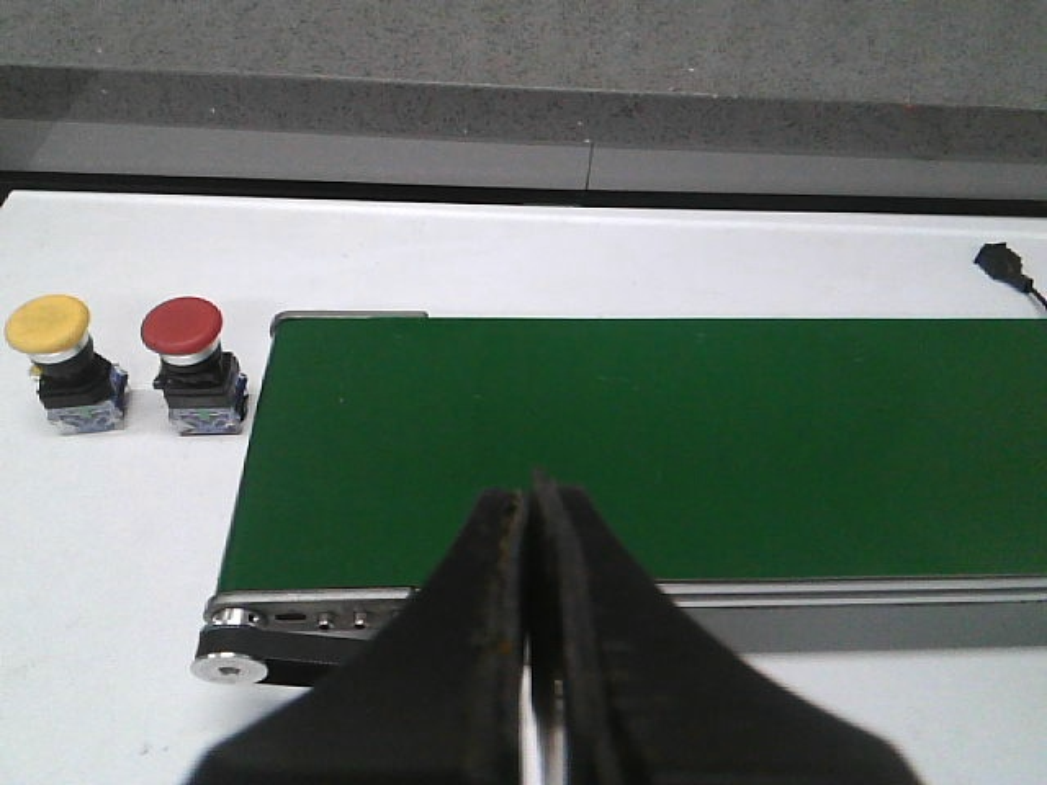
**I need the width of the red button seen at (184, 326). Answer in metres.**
about 0.037 m

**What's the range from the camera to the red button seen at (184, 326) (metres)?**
about 0.399 m

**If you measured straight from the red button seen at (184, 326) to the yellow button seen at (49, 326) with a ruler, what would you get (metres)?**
about 0.062 m

